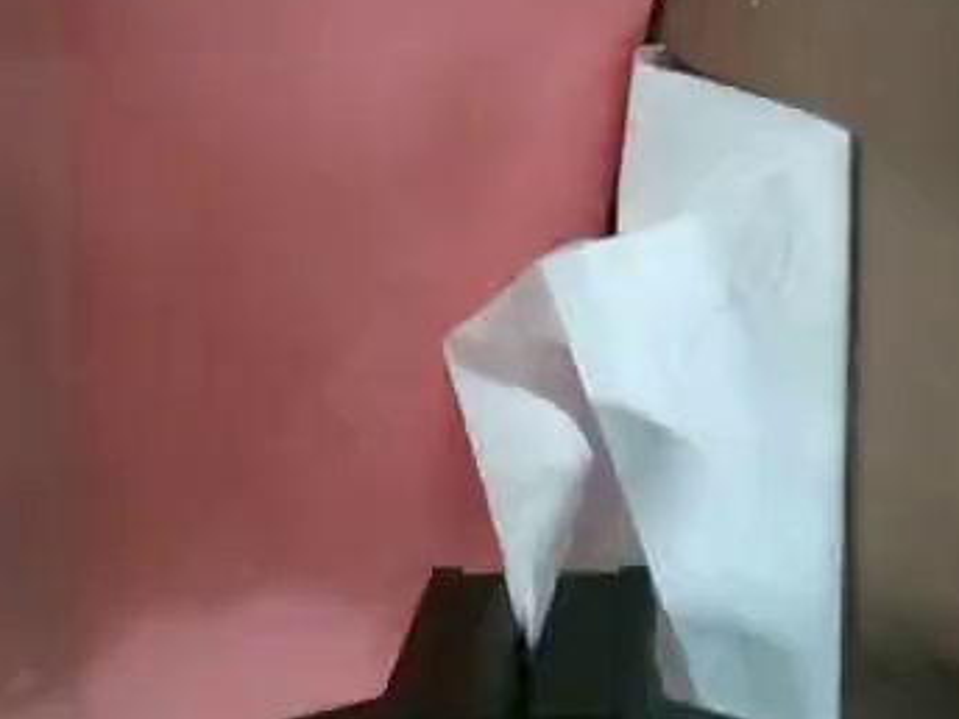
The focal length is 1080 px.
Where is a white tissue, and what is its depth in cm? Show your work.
Pixel: (650, 385)
Edges: (465, 412), (847, 421)
Size in the image = √((847 − 465)² + (421 − 412)²) = 382 px
Actual size ≈ 5.5 cm
Depth = focal length × actual size ÷ size in the image = 1080 × 5.5 ÷ 382 = 15.5 cm
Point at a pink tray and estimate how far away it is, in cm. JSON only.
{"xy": [168, 82], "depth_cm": 11.1}
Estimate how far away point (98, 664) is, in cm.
13.7
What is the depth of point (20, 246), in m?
0.107
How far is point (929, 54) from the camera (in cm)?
12.9
